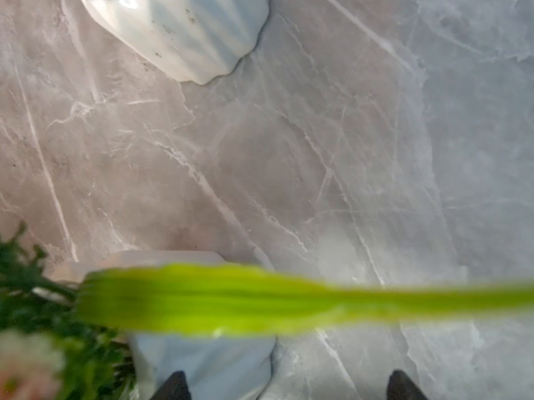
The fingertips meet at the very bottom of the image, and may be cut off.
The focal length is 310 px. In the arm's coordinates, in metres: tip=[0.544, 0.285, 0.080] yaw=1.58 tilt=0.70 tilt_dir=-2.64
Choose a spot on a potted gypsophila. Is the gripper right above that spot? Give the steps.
Potted gypsophila: at (183, 1)
Going straight down, the gripper lands at: (335, 340)
Gap right in the image ≈ -0.056 m
Gap up in the image ≈ 0.148 m
Image right, in the arm's axes = (cos(yaw), sin(yaw)) = (cos(1.58), sin(1.58)) = (-0.009, 1.000)
Image up, in the arm's axes = (-sin(yaw), cos(yaw)) = (-1.000, -0.009)
Move = gap right * image right + gap up * image up = -0.056 * (-0.009, 1.000) + 0.148 * (-1.000, -0.009) = (-0.147, -0.057) m
New position = tip + move = (0.544, 0.285) + (-0.147, -0.057) = (0.397, 0.228) m
Length of the move = sqrt((-0.147)^2 + (-0.057)^2) = 0.158 m
Lined up (within 0.02 m)? 0.158 >= 0.02, so no
